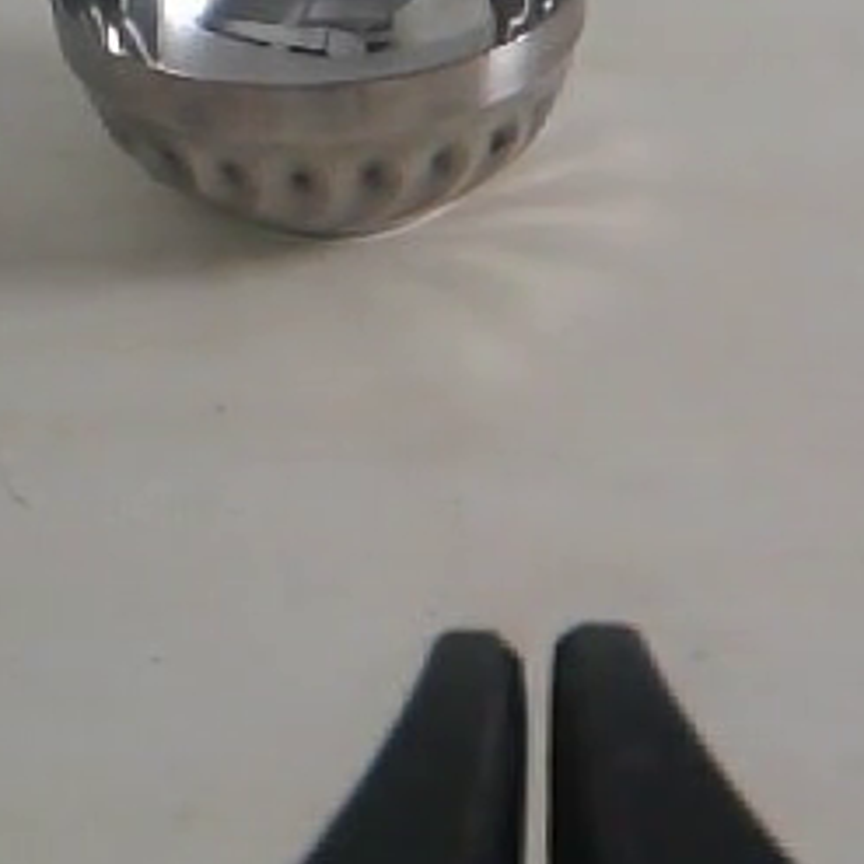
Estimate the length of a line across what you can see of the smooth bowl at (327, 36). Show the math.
True span ≈ 12.4 cm
Edges: (61, 43), (575, 43)
Span in pixels = 575 - 61 = 514 px
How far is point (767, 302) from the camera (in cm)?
43.4
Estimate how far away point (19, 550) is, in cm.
36.4
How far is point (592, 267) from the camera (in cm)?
44.5
